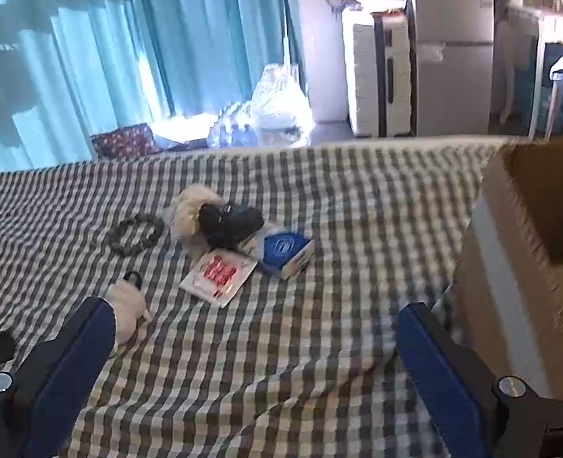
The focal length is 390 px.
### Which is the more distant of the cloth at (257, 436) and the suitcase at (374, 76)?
suitcase

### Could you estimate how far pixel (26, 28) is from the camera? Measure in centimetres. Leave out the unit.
106.9

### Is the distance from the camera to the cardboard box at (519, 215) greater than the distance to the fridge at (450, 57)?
No

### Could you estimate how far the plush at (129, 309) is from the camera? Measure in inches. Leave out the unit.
14.0

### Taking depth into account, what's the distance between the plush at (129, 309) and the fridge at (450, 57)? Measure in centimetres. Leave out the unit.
169.1

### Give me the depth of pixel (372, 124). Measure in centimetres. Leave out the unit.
175.5

